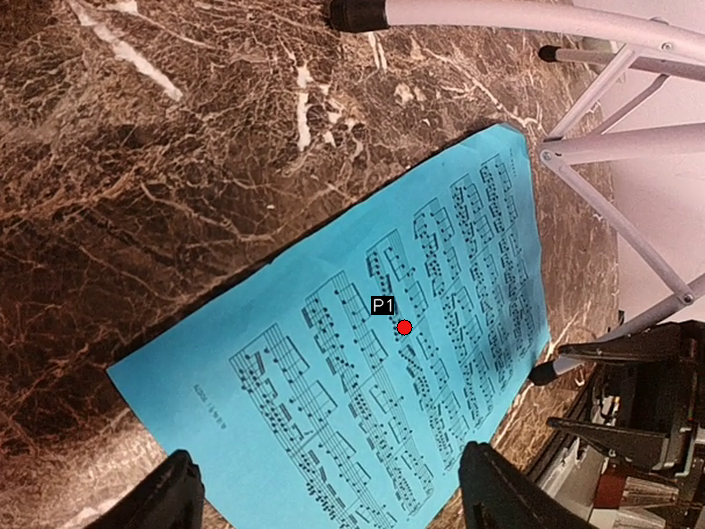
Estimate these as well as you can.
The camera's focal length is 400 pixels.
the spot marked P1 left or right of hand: right
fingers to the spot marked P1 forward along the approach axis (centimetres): 10.3
